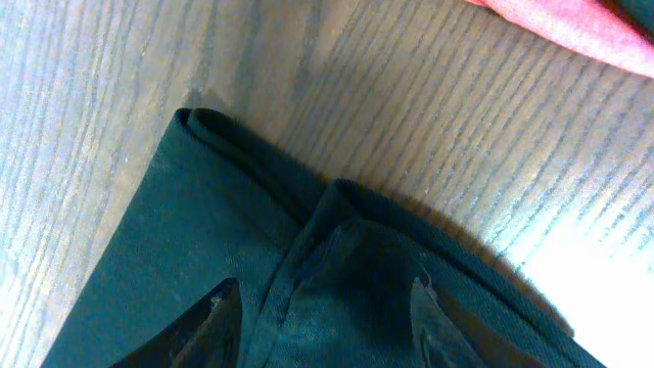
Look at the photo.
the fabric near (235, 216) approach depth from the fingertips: 0.045m
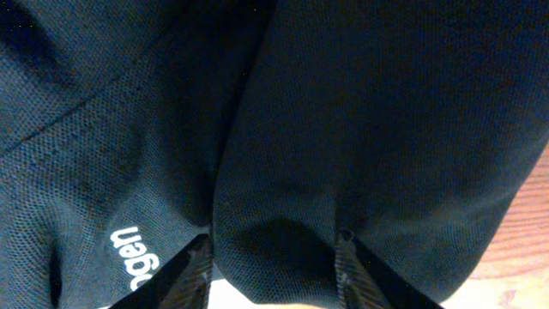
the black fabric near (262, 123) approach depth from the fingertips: 0.022m
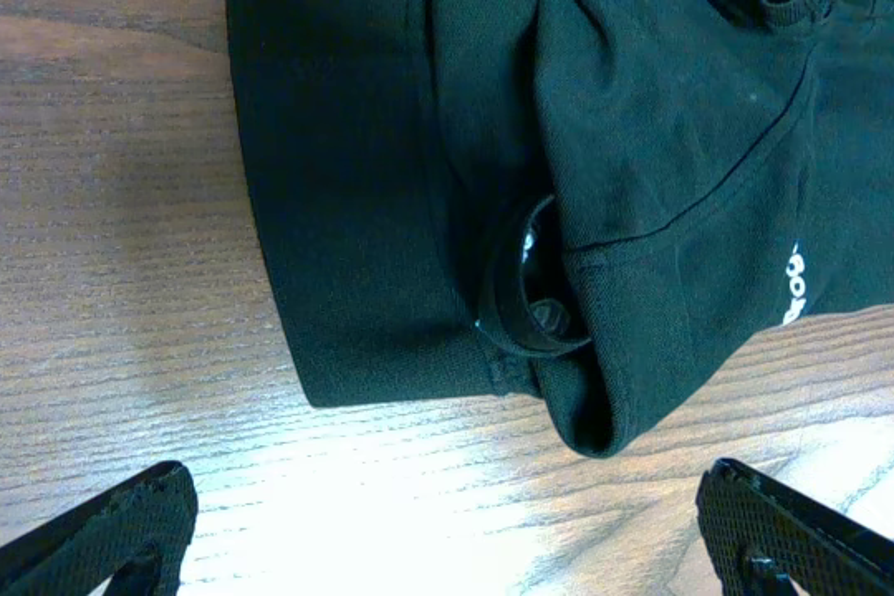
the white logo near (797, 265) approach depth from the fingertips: 0.136m
